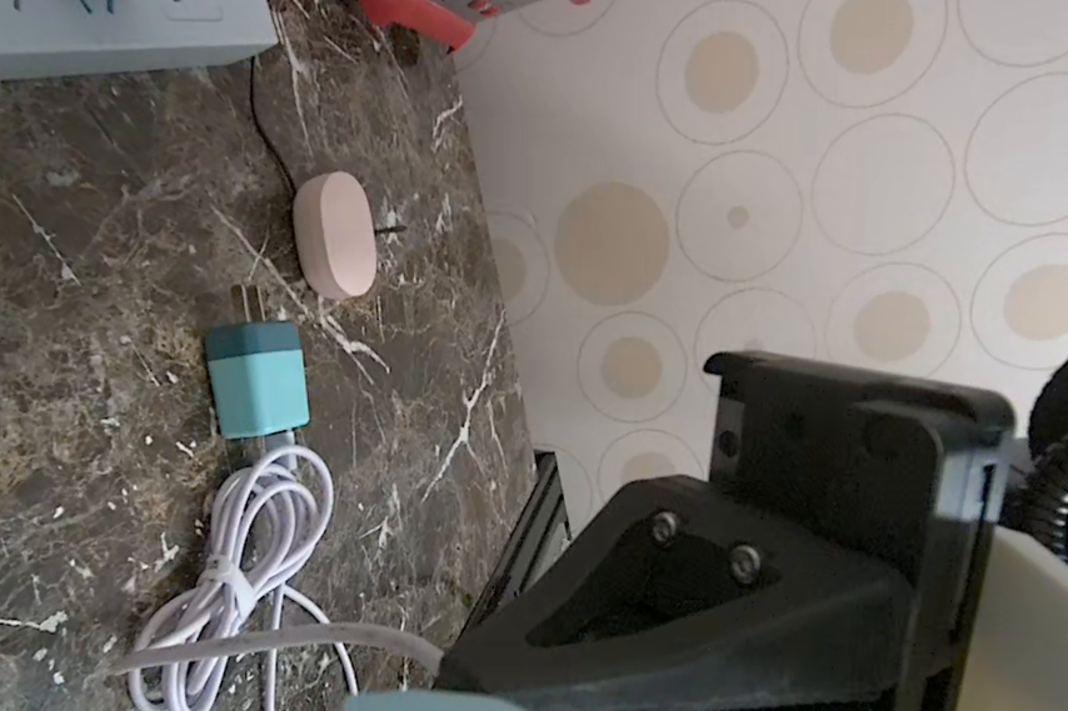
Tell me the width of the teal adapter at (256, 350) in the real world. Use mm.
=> 40
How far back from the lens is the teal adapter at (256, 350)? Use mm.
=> 351
